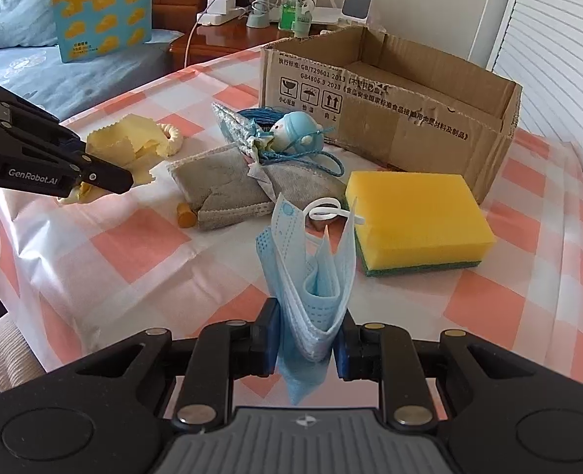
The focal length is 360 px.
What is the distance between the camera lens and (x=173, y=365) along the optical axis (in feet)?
0.282

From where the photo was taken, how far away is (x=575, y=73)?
456 millimetres

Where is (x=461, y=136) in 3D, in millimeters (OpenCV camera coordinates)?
(141, -83, 274)

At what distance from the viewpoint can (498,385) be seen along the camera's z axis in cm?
6.1

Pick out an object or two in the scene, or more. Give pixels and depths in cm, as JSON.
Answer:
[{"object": "blue face mask", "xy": [311, 279], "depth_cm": 13.1}, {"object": "yellow sponge", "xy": [414, 215], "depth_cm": 23.8}]

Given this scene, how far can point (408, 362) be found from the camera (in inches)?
3.00

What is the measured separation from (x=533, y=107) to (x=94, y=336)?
840 mm

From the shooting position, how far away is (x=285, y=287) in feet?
0.406

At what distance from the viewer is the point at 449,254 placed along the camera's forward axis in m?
0.234

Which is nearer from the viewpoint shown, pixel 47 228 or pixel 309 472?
pixel 309 472

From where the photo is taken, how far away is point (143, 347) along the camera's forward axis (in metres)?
0.081

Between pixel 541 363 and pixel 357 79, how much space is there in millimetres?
272

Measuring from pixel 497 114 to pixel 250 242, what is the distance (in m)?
0.418

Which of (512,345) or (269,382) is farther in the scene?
(512,345)

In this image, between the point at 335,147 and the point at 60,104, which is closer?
the point at 335,147

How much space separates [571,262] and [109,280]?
1.246ft

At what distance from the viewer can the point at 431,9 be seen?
868 mm

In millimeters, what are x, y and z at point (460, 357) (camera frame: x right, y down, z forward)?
(39, 28, 76)
